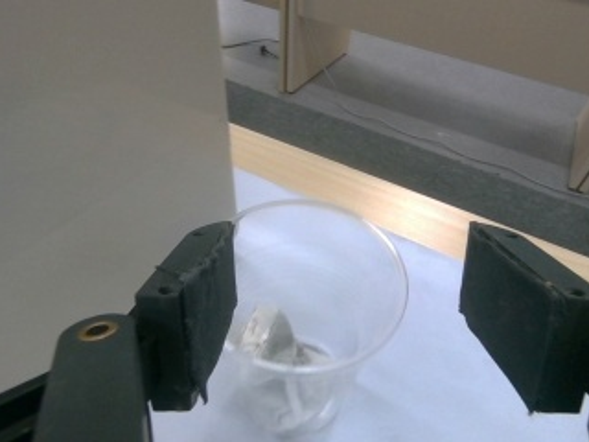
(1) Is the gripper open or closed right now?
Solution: The gripper is open.
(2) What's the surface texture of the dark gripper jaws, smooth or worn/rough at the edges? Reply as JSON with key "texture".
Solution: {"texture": "worn/rough at the edges"}
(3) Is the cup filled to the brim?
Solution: No, it's mostly empty.
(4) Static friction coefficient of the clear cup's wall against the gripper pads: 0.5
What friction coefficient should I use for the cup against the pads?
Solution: Use a static friction coefficient of 0.5.
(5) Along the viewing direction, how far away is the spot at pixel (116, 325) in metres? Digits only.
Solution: 0.066
